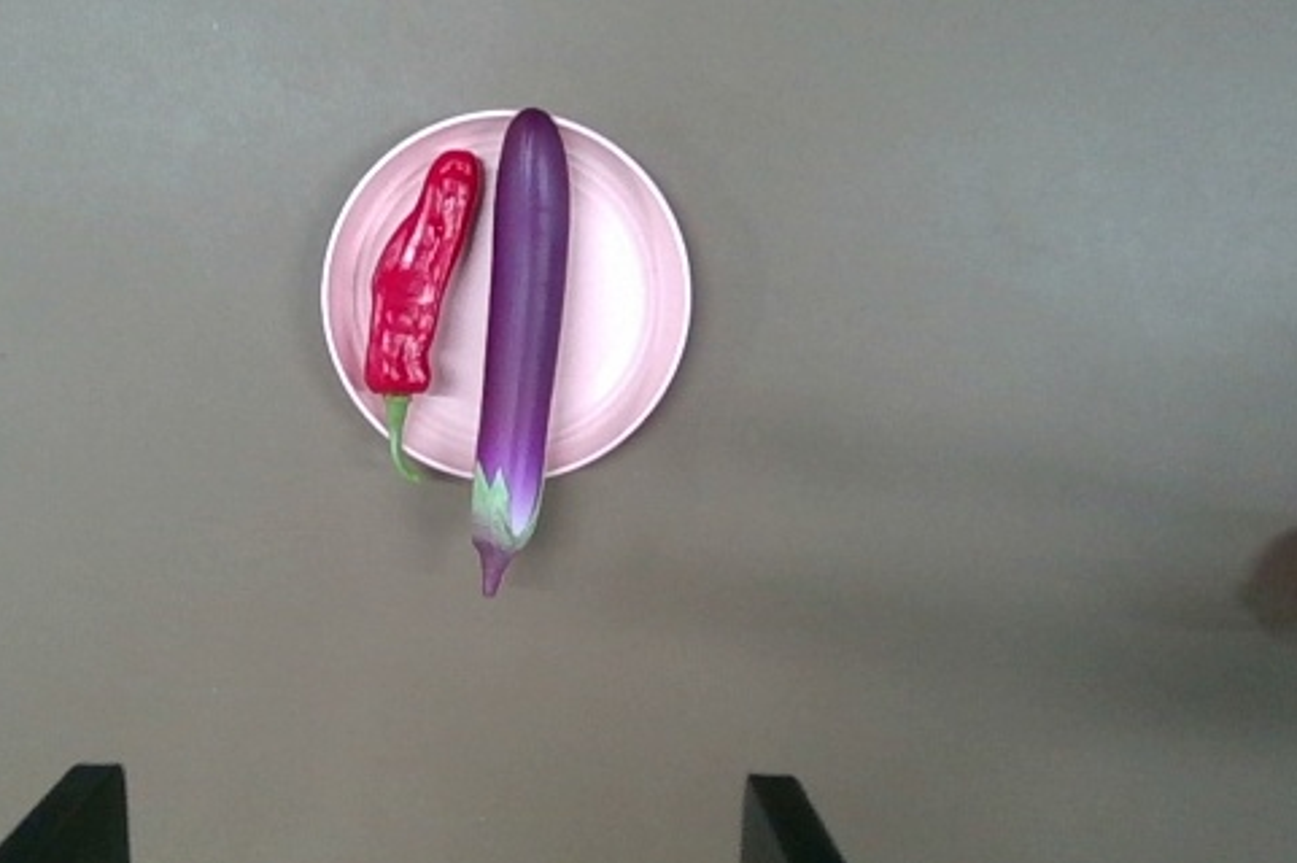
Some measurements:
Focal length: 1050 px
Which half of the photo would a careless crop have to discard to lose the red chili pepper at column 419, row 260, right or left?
Left

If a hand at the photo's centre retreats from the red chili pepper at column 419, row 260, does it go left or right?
Right

